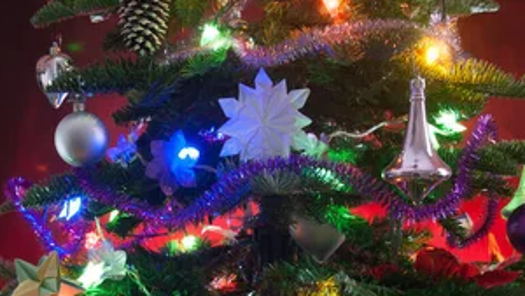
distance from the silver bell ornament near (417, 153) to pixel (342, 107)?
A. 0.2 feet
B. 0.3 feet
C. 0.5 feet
C
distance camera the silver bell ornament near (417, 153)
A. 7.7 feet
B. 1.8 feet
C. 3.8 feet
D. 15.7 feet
C
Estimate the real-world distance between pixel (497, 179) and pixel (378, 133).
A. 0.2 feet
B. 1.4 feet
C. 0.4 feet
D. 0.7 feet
C
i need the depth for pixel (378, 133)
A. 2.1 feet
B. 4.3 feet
B
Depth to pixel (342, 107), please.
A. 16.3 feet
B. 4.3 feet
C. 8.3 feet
B
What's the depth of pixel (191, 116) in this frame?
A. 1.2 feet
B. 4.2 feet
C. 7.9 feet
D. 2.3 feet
B
